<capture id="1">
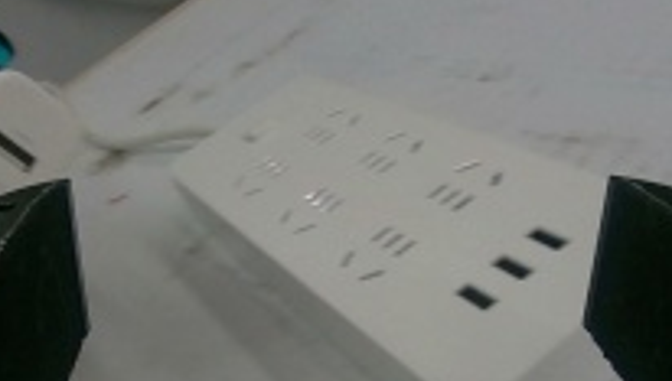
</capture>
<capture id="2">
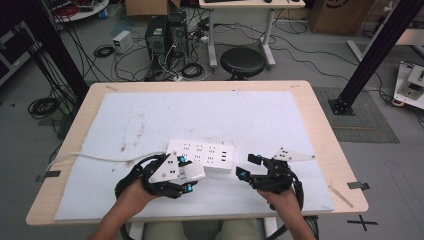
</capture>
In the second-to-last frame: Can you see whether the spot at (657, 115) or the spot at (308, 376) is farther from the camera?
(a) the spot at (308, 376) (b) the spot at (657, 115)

(b) the spot at (657, 115)

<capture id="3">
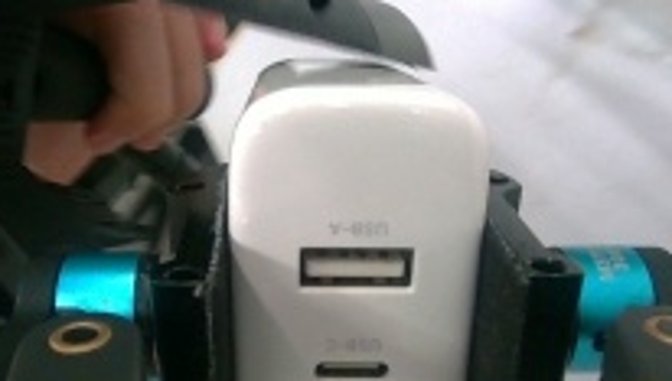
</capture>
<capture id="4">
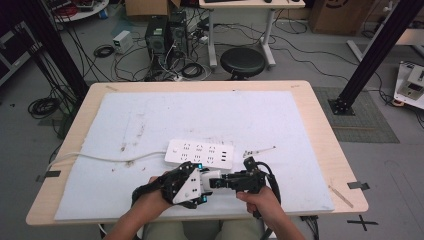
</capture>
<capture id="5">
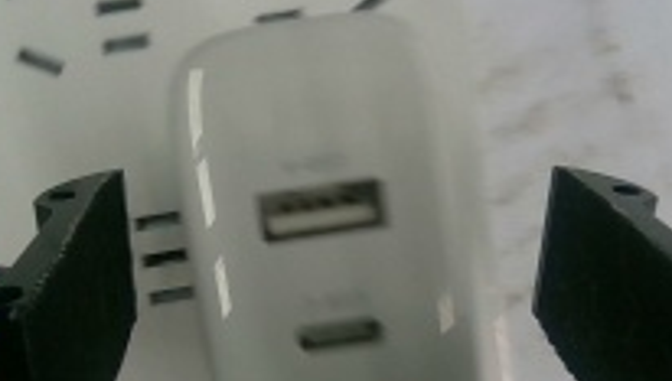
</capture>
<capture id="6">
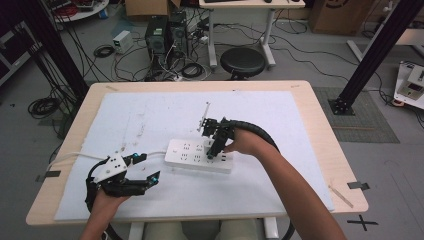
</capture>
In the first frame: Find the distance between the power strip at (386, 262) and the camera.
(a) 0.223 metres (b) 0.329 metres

(a) 0.223 metres

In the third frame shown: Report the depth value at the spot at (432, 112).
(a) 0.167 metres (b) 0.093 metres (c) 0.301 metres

(b) 0.093 metres

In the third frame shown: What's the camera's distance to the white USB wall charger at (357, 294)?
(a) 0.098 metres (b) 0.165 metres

(a) 0.098 metres

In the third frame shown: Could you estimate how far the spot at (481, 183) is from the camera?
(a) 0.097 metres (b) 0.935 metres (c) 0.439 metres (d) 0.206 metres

(a) 0.097 metres

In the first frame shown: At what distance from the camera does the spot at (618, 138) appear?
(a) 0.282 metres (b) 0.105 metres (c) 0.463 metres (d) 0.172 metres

(a) 0.282 metres

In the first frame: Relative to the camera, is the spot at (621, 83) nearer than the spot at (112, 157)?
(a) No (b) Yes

(b) Yes

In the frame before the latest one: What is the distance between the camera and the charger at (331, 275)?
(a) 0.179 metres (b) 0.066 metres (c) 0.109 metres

(c) 0.109 metres

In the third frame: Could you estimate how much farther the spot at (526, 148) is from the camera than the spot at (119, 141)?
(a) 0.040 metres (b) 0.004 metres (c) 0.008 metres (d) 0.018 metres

(a) 0.040 metres

